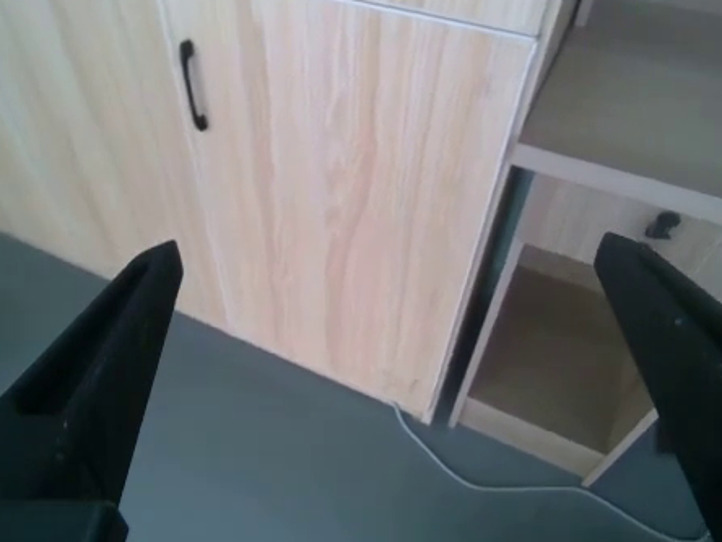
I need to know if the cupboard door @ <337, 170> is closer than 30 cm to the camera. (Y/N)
N
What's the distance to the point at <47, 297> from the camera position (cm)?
118.6 cm
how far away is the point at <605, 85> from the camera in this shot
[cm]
66.3 cm
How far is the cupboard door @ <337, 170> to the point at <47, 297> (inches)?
33.9 in
